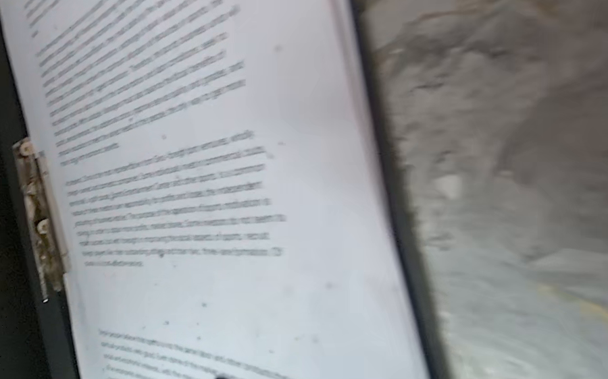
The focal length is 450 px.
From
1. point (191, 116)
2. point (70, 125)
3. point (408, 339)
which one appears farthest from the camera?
point (70, 125)

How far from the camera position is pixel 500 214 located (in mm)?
128

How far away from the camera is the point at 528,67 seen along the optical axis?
11.7 centimetres

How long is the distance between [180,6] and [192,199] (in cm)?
7.1

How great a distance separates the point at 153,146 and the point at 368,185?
0.309 feet

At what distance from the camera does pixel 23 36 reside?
0.228 meters

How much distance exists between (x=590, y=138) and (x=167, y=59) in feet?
0.419

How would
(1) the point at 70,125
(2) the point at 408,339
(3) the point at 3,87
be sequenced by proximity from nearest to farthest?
(2) the point at 408,339 → (1) the point at 70,125 → (3) the point at 3,87

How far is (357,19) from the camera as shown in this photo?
133mm

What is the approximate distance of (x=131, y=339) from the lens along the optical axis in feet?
0.745

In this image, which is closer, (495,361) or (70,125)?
(495,361)

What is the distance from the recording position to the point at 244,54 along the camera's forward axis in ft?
0.501

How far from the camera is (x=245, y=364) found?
183 mm

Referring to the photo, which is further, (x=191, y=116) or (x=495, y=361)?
(x=191, y=116)

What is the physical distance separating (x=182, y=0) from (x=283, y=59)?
4.9cm

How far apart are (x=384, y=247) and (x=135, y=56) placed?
12.0 cm

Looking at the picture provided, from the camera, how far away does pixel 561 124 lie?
117 mm

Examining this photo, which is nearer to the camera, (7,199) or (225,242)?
(225,242)

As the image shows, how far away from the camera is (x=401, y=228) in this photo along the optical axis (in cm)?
14.1

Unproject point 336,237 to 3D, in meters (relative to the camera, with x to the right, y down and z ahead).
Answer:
(0.008, 0.013, 0.152)

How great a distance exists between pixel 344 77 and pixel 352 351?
80 millimetres

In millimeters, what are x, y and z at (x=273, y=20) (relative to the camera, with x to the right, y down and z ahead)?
(-10, -50, 144)

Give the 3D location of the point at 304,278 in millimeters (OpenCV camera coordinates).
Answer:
(-2, 27, 160)
